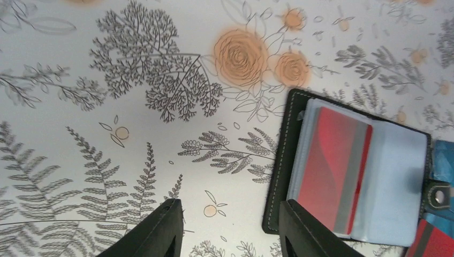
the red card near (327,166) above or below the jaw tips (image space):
above
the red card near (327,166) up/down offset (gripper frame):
down by 2.4 cm
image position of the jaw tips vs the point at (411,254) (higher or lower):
higher
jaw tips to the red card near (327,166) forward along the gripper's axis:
6.9 cm
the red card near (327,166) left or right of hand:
right
